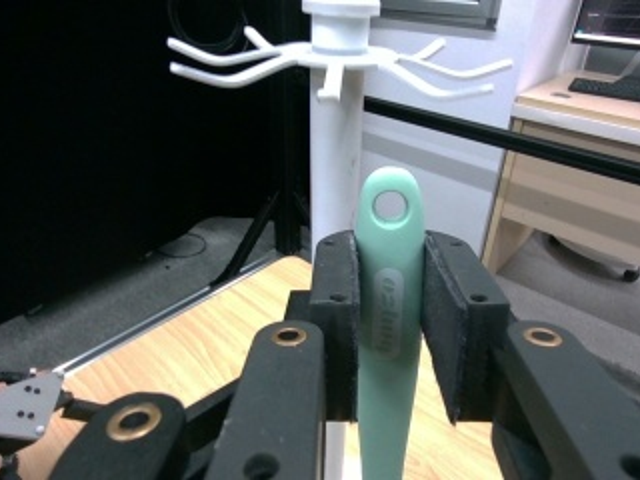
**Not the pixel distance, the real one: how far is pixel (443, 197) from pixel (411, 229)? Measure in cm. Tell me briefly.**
Estimated: 159cm.

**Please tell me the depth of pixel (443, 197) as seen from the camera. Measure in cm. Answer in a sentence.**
I'd estimate 161cm.

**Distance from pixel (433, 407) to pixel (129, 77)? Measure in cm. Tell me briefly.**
approx 132cm

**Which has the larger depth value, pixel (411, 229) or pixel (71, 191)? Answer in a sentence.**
Pixel (71, 191) lies farther out.

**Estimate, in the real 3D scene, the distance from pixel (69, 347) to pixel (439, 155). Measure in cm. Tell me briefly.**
roughly 138cm

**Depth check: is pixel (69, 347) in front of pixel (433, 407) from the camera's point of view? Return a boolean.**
false

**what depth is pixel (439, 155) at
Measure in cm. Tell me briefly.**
155cm or so.

